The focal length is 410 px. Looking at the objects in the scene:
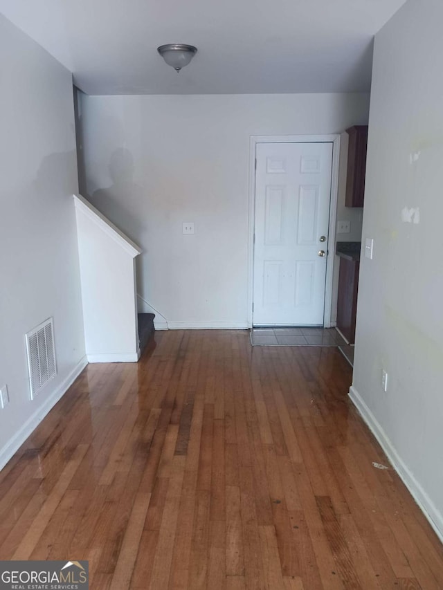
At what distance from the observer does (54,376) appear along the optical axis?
9.64 ft

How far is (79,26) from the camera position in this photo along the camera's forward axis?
2.40 meters

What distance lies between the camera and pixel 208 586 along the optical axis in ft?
5.03

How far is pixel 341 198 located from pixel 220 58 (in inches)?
77.5

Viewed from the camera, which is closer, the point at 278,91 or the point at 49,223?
the point at 49,223

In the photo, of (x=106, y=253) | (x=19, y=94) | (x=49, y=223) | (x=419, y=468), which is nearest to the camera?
(x=419, y=468)

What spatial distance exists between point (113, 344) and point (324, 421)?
1.94 metres

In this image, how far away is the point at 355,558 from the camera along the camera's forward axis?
5.40ft

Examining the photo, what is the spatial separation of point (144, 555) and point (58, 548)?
1.17 feet

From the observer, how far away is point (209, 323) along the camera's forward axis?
15.1 ft

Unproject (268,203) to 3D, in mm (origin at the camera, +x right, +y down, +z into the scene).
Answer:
(490, -958, 4328)

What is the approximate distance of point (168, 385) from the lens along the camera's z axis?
10.5ft

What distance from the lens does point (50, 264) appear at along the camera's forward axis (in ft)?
9.51

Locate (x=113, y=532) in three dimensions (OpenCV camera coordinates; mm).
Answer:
(-465, 1023, 1773)

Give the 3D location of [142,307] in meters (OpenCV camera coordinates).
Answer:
(-0.87, 0.14, 4.58)

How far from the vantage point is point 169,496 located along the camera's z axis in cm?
199

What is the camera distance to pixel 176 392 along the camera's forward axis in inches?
121

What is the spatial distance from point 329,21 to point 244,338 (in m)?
2.83

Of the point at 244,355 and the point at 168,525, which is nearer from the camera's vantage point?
the point at 168,525

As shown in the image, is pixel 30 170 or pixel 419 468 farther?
pixel 30 170

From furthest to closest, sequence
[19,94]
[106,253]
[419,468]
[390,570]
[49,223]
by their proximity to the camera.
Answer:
[106,253], [49,223], [19,94], [419,468], [390,570]

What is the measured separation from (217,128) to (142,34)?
169cm

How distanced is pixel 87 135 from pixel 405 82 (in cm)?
312
